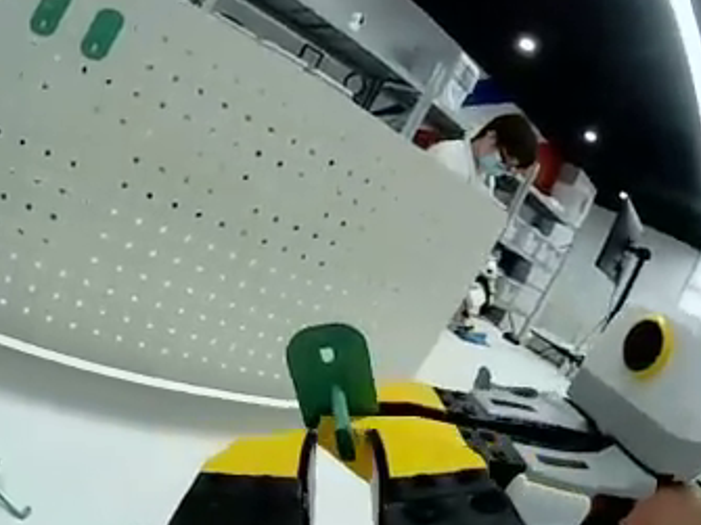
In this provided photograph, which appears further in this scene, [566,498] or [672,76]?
[672,76]

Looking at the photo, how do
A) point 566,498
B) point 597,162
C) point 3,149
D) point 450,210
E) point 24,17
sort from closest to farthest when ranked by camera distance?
point 566,498, point 24,17, point 3,149, point 450,210, point 597,162

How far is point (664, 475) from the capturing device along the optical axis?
13.2cm

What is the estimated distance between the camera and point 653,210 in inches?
193.04

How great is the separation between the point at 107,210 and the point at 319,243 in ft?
0.739

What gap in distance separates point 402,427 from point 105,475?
320 mm

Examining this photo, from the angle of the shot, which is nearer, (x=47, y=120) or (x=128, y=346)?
(x=47, y=120)

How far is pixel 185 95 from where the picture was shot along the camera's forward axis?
34.1 centimetres

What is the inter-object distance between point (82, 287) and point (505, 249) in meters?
4.333

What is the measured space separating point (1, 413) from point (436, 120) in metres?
3.269

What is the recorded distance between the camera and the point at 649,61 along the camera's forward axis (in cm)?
256.3

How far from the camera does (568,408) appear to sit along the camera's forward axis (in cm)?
18.7

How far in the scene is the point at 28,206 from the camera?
308 mm

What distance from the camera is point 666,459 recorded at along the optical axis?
0.420ft

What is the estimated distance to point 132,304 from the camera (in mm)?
399

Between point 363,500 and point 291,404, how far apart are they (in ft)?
0.561

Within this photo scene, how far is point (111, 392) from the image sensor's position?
393 millimetres

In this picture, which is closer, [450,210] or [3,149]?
[3,149]

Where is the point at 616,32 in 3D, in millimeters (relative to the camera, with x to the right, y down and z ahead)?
(1993, -1633, 2500)

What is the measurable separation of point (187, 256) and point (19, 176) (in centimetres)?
17.9

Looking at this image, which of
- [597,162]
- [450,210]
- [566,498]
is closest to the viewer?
[566,498]

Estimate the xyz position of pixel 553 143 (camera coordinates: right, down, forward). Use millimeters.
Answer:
(2355, -1326, 4584)

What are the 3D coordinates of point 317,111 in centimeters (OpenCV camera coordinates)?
(-3.2, -14.6, 41.1)
